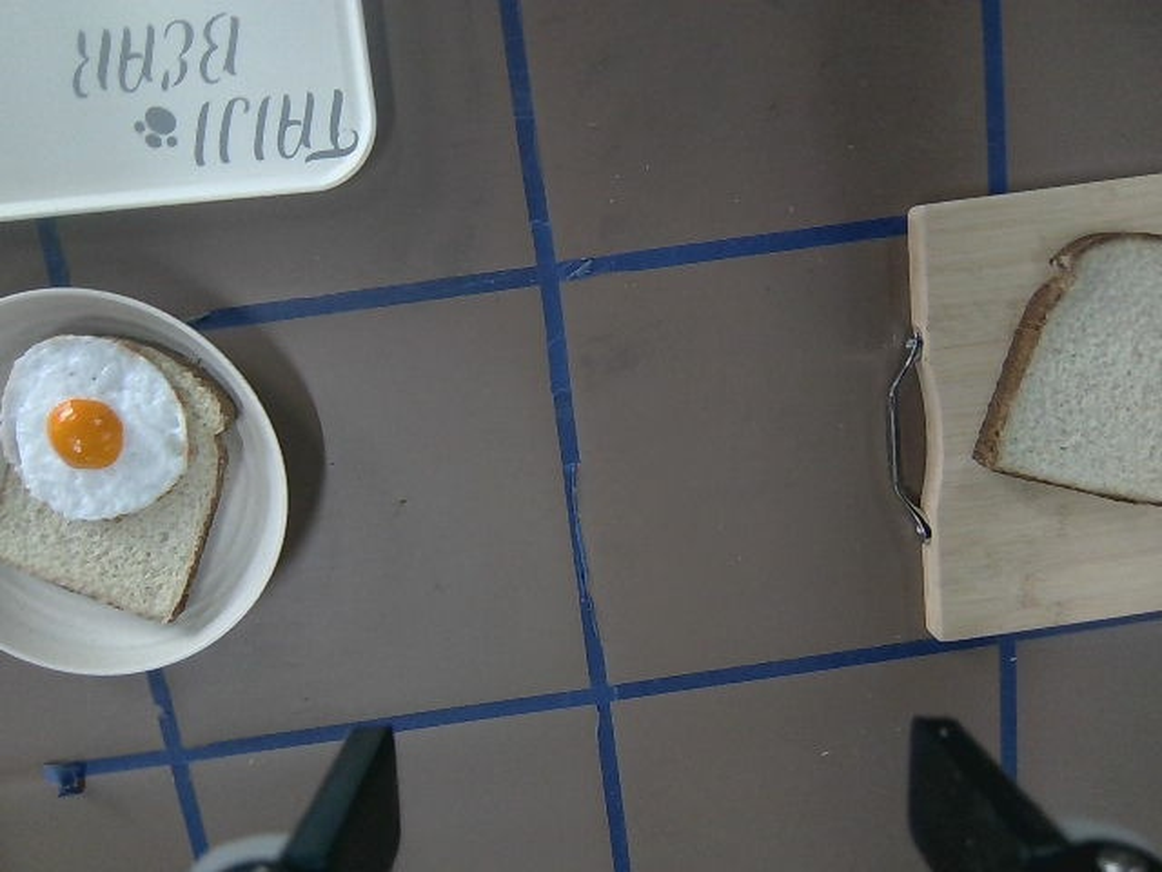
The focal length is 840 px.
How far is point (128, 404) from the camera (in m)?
0.411
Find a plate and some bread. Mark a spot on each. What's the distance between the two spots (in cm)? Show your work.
Plate: pixel (265, 525), depth ≈ 43.5 cm
Bread: pixel (1092, 373), depth ≈ 43.0 cm
Gap across the image ≈ 43.0 cm
Depth gap = 43.5 − 43.0 = 0.5 cm
Total distance = √(gap across the image² + depth gap²) = √(43.0² + 0.5²) = 43.0 cm
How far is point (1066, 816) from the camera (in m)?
0.510
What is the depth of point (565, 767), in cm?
49.0
